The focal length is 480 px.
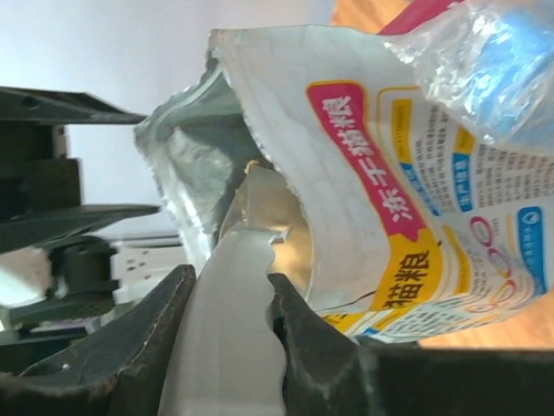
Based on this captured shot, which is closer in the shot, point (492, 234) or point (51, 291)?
point (492, 234)

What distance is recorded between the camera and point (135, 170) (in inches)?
34.58

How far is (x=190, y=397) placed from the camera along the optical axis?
0.086m

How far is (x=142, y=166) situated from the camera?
87.5 centimetres

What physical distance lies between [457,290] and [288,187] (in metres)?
0.102

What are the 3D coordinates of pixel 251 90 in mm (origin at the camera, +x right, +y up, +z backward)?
(-12, 54, -219)

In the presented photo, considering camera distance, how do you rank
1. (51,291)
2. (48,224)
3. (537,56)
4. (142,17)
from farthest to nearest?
(142,17)
(51,291)
(48,224)
(537,56)

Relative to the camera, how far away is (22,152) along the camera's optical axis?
0.327 meters

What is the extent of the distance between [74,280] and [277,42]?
1.491 ft

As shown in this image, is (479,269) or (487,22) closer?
(487,22)

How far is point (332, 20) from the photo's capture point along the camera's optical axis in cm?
74.2

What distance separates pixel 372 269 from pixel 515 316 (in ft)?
0.931

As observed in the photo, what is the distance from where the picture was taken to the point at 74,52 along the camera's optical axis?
0.702 meters

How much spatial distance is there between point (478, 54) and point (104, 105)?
0.858 feet

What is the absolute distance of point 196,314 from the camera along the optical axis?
0.114 meters

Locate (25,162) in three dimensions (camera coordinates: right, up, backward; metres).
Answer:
(-0.179, 0.033, -0.329)

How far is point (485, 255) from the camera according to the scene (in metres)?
0.256

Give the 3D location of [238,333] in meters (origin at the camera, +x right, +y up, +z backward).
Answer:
(-0.009, -0.028, -0.106)

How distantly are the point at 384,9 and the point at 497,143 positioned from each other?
488mm

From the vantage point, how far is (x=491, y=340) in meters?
0.454

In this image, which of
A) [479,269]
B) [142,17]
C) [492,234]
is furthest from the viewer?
[142,17]

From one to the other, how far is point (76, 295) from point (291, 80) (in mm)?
448

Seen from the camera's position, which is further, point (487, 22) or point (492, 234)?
point (492, 234)
